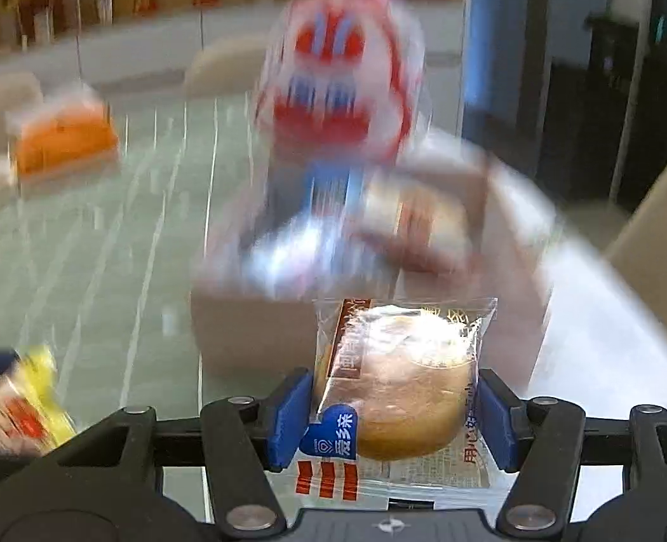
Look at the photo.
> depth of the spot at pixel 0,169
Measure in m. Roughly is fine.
0.58 metres
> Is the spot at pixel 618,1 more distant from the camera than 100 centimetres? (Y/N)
Y
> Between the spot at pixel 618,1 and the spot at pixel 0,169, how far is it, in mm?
2521 millimetres
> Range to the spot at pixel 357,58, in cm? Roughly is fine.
49 centimetres
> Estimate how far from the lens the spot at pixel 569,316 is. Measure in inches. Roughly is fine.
12 inches
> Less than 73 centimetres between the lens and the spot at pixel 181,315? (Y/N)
Y
